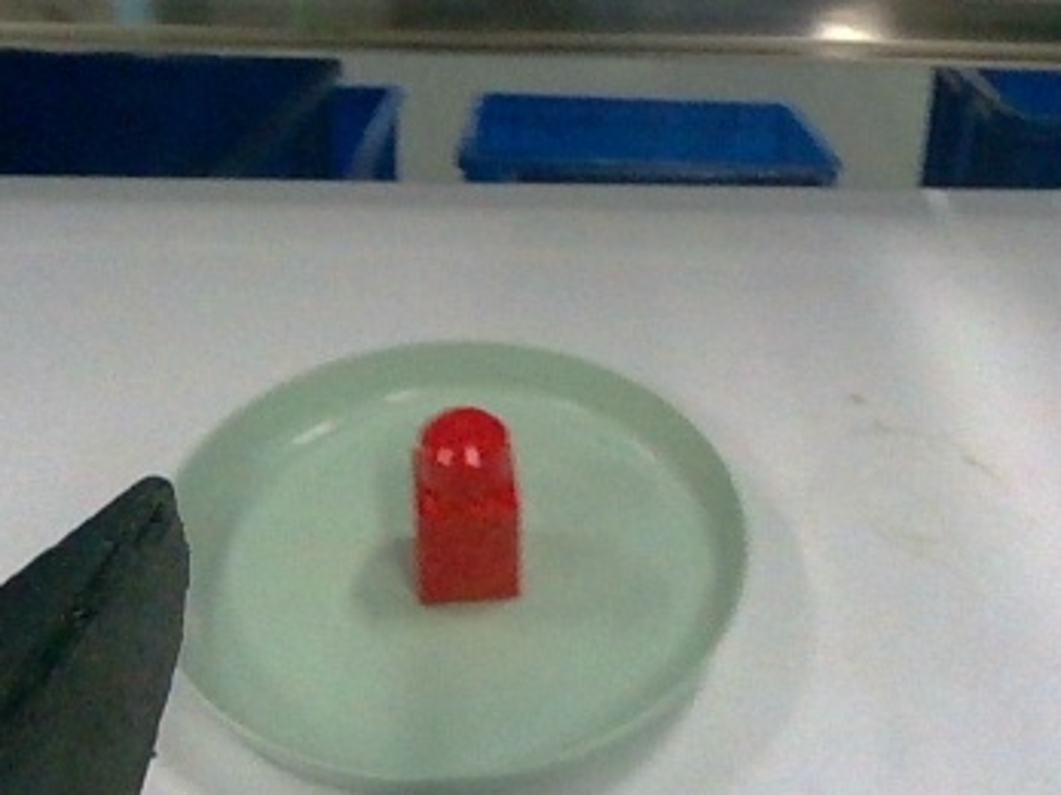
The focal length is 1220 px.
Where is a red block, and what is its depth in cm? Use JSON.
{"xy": [463, 509], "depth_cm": 34.1}
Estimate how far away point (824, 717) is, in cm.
33.2
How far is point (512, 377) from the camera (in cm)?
44.5
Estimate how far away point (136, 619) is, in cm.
8.7
